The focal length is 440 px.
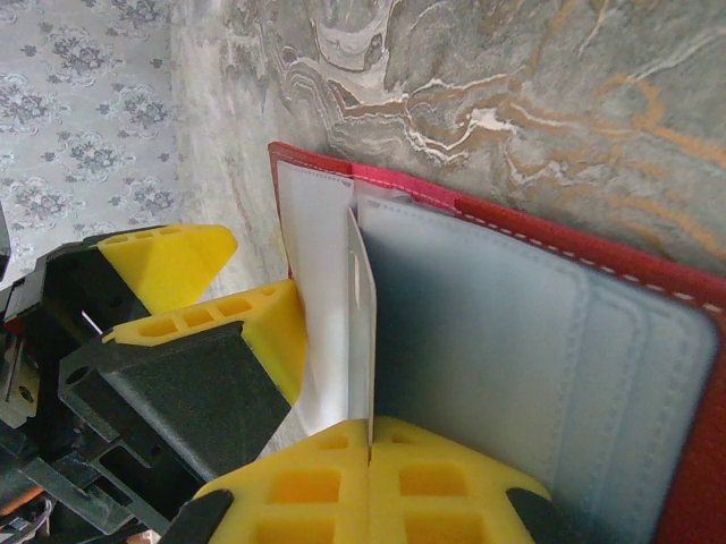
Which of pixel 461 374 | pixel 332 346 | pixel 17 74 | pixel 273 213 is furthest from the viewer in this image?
pixel 17 74

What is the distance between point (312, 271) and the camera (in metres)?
0.147

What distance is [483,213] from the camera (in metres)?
0.078

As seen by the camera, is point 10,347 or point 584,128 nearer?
point 584,128

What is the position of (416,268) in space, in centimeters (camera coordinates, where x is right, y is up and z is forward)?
(1.1, 0.1, 9.6)

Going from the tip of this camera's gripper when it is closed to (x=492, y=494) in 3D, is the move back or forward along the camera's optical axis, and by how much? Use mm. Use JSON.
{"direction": "back", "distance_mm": 32}

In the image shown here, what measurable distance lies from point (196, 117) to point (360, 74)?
30.4cm

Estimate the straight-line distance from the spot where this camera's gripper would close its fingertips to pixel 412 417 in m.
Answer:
0.015

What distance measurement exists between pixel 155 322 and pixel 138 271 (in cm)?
9.9

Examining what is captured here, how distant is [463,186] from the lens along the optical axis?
0.277 feet

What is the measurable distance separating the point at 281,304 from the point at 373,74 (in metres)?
0.076

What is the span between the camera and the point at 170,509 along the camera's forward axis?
0.138 meters

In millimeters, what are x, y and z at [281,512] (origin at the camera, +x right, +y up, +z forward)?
(-11, -32, 59)

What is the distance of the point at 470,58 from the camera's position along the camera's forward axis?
0.260 feet

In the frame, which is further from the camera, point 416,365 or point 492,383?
point 416,365

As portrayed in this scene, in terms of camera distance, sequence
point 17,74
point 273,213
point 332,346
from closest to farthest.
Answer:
point 332,346 < point 273,213 < point 17,74

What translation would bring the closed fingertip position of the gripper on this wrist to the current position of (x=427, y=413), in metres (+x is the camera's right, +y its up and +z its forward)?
(0.013, 0.004, 0.005)

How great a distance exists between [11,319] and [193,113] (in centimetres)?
28.5

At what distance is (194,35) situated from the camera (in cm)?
33.8

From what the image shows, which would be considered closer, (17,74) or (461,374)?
(461,374)

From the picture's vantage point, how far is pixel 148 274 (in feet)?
0.721

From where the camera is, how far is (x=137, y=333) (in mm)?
127

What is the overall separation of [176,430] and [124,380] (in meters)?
0.021

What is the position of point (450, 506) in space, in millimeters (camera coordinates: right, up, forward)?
(12, -32, 59)

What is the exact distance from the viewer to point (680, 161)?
5.1 centimetres

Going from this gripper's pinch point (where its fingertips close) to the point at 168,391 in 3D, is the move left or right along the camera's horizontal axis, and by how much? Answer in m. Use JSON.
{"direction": "left", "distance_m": 0.054}

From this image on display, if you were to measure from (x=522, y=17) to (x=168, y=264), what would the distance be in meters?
0.202
